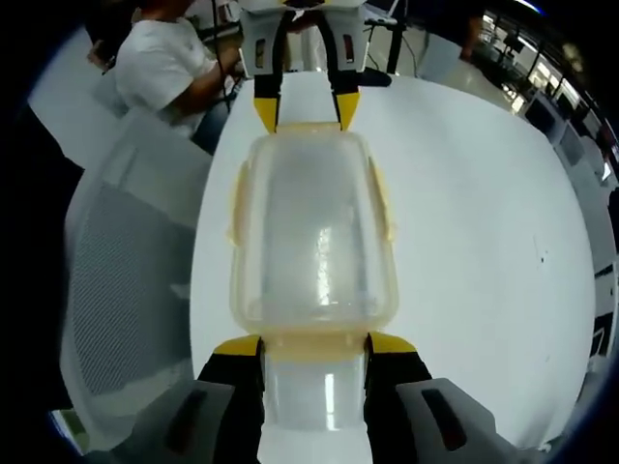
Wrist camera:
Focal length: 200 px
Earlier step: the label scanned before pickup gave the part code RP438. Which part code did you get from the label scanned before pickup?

The part code from the scanned label was RP438.

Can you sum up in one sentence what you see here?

Two grippers with yellow fingertips are holding a translucent plastic container over a white table, with a person in a white shirt in the background.

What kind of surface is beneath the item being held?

A smooth white tabletop

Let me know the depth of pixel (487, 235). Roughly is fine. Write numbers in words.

twenty-two centimetres

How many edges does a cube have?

A cube has twelve edges.

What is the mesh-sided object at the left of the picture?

A pale plastic basket or bin

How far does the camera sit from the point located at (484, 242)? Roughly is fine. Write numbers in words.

twenty-two centimetres

